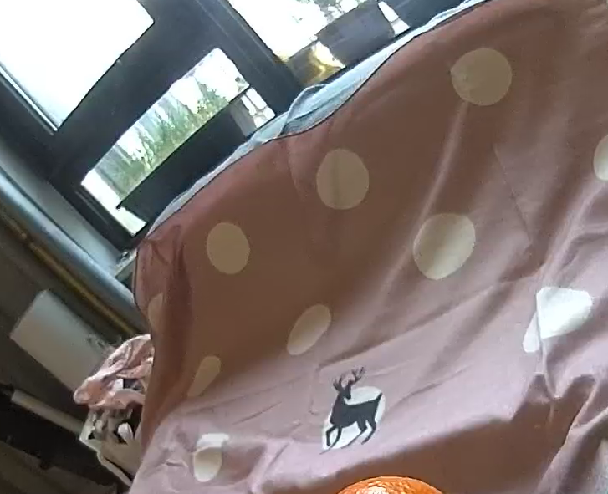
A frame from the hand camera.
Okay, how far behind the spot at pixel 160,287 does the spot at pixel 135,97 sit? roughly 54.1 centimeters
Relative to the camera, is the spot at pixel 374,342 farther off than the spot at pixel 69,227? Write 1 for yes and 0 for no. 0
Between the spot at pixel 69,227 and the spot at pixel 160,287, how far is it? roughly 79.3 centimeters
